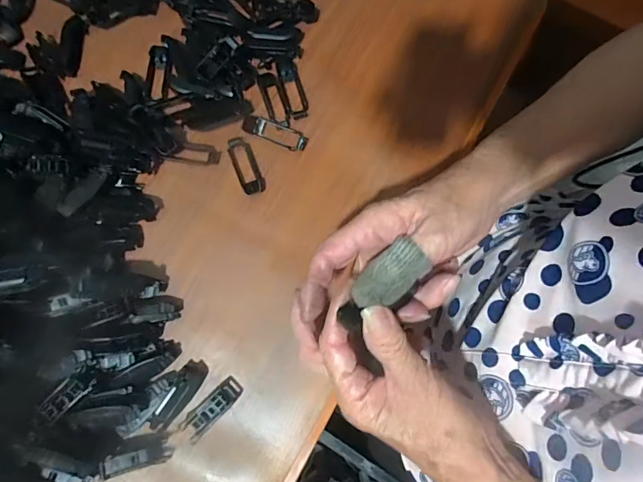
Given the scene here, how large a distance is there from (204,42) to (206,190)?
0.135 metres

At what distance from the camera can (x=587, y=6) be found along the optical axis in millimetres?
444

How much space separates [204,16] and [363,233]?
27.6 centimetres

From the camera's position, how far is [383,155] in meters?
0.377

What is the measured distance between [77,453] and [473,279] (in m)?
0.341

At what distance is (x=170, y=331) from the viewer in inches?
13.46

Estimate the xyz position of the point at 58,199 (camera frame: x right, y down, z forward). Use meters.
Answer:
(-0.203, -0.032, 0.320)

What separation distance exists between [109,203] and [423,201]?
0.247 meters

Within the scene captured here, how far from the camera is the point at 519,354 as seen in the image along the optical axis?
11.59 inches

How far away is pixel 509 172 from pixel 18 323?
348mm

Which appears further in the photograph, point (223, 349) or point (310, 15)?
point (310, 15)

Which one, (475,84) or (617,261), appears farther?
(475,84)

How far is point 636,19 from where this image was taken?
441mm

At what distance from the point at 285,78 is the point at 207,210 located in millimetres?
144

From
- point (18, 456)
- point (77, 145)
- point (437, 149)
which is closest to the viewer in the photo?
point (18, 456)

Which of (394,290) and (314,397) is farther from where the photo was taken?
(314,397)

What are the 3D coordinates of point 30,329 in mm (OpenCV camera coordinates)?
(-206, 62, 295)

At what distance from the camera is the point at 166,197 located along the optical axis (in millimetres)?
366

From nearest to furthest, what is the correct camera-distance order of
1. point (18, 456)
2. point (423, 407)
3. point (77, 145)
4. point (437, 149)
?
point (423, 407) → point (18, 456) → point (77, 145) → point (437, 149)

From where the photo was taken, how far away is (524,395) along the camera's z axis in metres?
0.280

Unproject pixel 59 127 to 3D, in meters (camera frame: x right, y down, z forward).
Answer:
(-0.222, -0.096, 0.352)

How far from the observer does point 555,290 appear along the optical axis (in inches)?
11.28

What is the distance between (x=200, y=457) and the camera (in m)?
0.324
